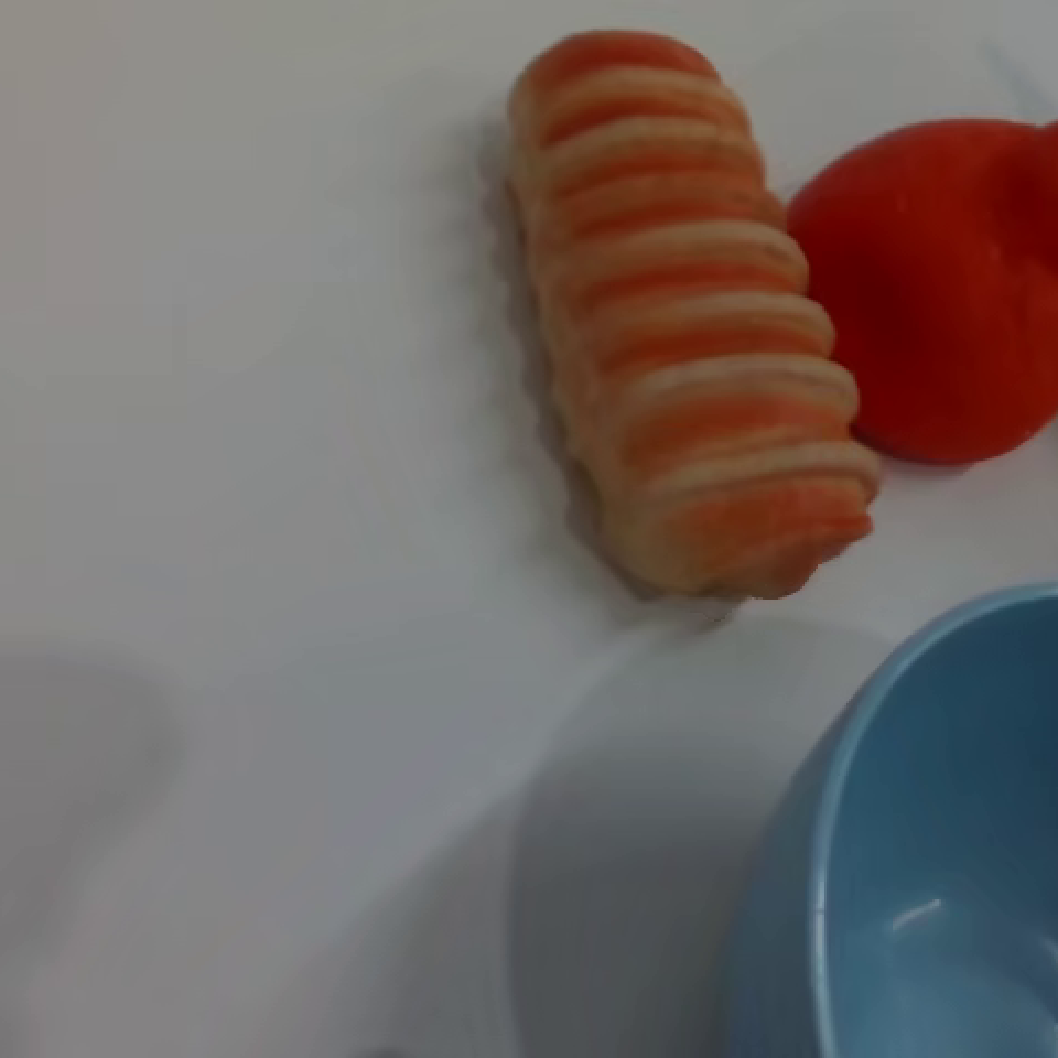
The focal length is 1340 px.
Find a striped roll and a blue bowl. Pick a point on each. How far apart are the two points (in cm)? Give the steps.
Striped roll: pixel (706, 406), depth ≈ 26.7 cm
Blue bowl: pixel (962, 891), depth ≈ 24.5 cm
Offset in the image plane ≈ 9.9 cm
Depth offset = 26.7 - 24.5 = 2.2 cm
Distance = √(offset in the image plane² + depth offset²) = √(9.9² + 2.2²) = 10.1 cm
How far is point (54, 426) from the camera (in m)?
0.257
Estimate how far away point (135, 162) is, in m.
0.297
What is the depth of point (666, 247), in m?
0.283
